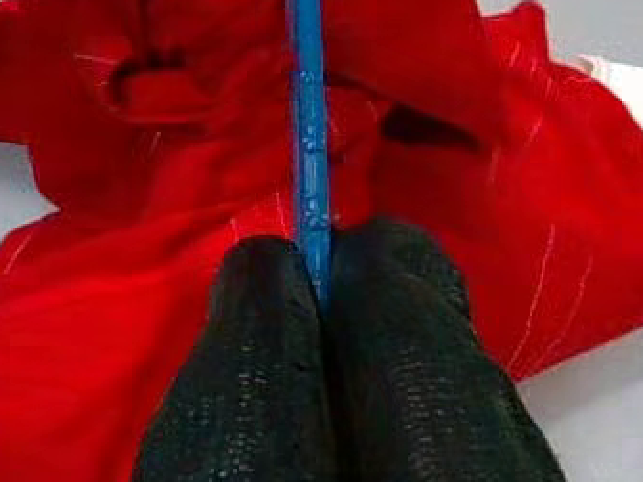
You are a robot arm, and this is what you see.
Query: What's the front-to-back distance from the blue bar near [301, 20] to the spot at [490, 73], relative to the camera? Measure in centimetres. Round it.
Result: ~14 centimeters
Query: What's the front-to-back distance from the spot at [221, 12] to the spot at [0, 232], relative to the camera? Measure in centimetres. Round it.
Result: ~7 centimeters
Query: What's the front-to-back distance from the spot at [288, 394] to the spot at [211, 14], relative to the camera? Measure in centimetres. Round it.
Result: ~13 centimeters
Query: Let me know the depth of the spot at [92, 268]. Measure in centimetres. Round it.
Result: ~21 centimeters
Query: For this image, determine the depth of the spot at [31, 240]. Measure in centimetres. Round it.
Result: ~22 centimeters
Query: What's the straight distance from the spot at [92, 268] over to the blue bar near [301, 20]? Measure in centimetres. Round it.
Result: ~13 centimeters
